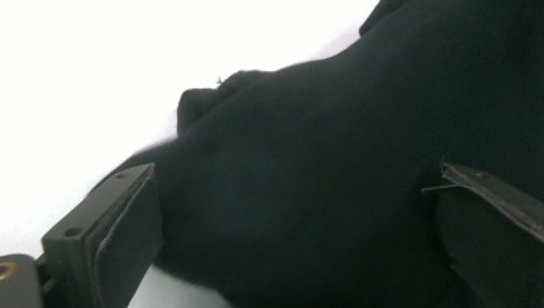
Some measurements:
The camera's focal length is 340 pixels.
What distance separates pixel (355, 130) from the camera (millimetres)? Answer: approx. 122 millimetres
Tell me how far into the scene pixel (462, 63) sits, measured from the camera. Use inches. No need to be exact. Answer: approx. 5 inches
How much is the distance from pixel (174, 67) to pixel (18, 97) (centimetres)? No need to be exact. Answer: approx. 9 centimetres
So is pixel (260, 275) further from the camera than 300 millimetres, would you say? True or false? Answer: false
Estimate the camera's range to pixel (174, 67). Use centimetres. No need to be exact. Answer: approx. 22 centimetres
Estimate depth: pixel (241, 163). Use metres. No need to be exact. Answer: approx. 0.14 metres
